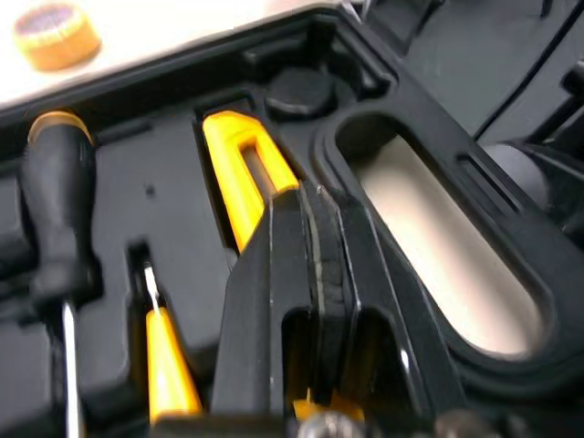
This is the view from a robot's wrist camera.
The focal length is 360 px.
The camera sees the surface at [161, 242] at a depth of 118 mm.
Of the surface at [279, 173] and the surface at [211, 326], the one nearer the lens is the surface at [211, 326].
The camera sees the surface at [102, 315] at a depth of 107 mm.
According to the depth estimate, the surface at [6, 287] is 122 mm from the camera.
